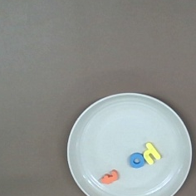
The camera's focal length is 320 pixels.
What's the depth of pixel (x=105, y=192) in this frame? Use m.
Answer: 0.533 m
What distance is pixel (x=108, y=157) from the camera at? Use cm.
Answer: 53.0 cm
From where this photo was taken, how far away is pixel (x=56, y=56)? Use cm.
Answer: 52.5 cm
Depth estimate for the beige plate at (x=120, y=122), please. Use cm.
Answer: 52.0 cm
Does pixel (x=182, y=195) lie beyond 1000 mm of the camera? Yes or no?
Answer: No
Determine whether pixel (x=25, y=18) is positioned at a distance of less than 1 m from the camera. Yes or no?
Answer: Yes
